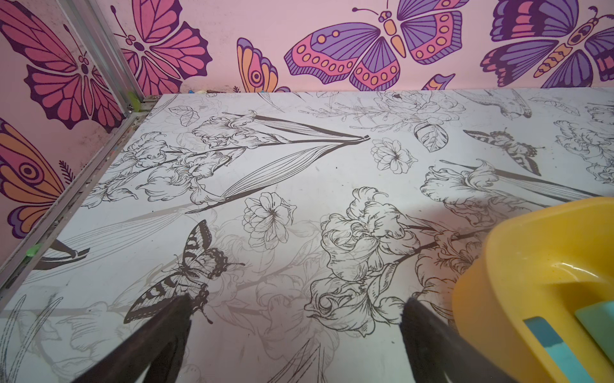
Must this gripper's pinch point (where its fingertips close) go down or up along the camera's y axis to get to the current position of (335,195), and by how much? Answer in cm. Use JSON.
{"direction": "up", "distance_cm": 4.3}

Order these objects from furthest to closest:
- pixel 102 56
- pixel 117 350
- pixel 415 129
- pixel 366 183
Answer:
pixel 102 56, pixel 415 129, pixel 366 183, pixel 117 350

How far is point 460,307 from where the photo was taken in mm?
153

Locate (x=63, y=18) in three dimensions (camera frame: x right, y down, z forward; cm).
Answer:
(-35.7, -24.0, 32.1)

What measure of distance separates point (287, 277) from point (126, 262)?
5.89 inches

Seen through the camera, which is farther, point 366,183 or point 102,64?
point 102,64

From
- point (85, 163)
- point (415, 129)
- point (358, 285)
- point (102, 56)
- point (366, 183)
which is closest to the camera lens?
point (358, 285)

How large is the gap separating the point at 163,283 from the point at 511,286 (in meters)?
0.29

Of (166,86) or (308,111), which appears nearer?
(308,111)

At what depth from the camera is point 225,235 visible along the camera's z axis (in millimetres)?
213

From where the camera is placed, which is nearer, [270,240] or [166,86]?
[270,240]

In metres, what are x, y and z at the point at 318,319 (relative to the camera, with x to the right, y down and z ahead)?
(0.014, 0.095, 0.166)

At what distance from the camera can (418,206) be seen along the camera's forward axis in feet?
0.75

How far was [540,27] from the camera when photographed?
1.145ft

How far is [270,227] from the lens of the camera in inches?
8.53

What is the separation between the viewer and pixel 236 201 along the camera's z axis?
23.8cm

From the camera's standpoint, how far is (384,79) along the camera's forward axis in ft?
1.30

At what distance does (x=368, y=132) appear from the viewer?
1.020 ft

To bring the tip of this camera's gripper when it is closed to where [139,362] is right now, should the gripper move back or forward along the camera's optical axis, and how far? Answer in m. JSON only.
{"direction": "back", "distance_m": 0.030}

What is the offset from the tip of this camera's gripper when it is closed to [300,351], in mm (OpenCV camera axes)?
(-1, 60, 59)

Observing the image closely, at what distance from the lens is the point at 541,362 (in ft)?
0.32

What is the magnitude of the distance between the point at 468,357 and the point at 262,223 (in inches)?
7.16

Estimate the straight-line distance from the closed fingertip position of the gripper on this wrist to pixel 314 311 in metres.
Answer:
0.09

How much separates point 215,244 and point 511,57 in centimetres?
55.2

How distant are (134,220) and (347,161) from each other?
0.25m

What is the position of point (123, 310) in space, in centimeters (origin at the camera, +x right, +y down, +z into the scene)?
(-14.3, 9.2, 17.3)

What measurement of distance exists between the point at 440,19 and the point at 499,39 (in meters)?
0.11
